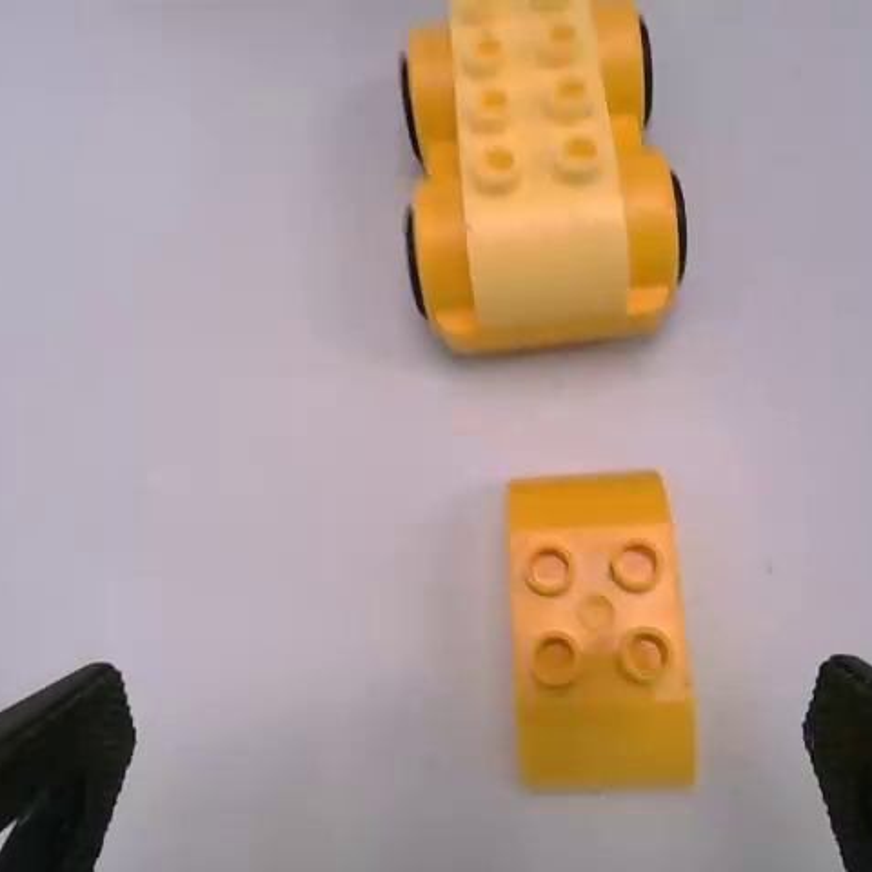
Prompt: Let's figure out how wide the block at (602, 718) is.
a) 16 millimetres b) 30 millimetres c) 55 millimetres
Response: b

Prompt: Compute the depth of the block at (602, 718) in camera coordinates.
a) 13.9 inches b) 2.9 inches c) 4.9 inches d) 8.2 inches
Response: c

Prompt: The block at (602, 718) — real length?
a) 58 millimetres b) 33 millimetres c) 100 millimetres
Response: a

